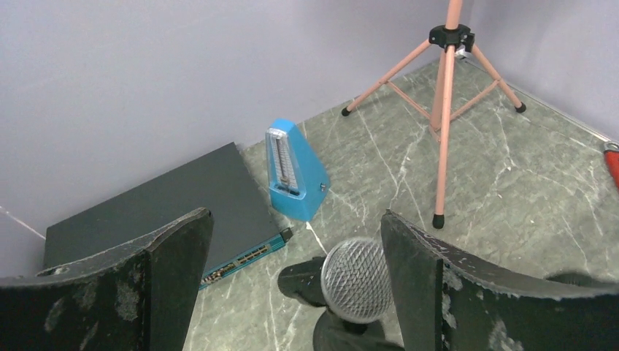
Suppose a cable pulls the blue metronome and the microphone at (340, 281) toward the lens at the same speed. Does the blue metronome arrive first?
[A] no
[B] yes
A
Scanning this photo from top to bottom, which do you reach first, the microphone or the blue metronome?
[A] the microphone
[B] the blue metronome
B
